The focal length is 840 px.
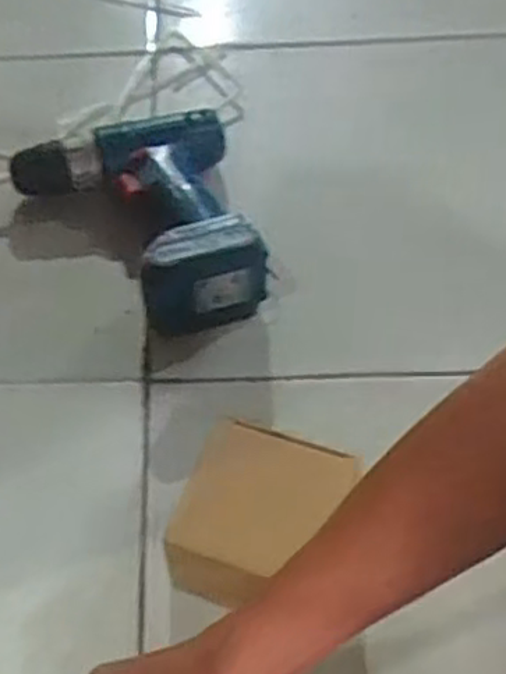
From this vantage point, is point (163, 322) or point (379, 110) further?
point (379, 110)

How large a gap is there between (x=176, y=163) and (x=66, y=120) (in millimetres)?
148

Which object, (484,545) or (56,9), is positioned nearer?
(484,545)

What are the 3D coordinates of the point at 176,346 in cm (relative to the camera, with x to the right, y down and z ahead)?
(-5.8, 0.7, 63.8)

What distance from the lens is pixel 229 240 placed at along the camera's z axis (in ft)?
2.00

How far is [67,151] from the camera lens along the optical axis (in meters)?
0.71

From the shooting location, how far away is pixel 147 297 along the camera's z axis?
61.7cm

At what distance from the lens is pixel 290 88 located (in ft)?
2.88

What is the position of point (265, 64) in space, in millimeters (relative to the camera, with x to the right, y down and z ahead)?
(10, -262, 864)

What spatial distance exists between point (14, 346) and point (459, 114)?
51.8 cm

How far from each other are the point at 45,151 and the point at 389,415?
0.36 m

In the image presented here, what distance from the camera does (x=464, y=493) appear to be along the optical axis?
12.95 inches

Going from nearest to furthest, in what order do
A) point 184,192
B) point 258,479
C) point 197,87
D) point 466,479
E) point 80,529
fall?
point 466,479
point 258,479
point 80,529
point 184,192
point 197,87

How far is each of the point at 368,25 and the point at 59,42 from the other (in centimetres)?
32.9

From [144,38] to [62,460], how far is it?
528 mm

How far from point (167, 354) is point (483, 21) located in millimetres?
493

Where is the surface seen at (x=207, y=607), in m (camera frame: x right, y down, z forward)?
(-0.029, 0.173, 0.523)

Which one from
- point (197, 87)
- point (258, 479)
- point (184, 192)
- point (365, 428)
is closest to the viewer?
point (258, 479)

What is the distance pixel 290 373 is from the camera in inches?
25.02

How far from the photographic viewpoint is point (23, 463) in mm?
577

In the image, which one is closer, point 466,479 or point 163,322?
point 466,479

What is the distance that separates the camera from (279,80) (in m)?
0.87

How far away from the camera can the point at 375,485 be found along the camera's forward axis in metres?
0.36
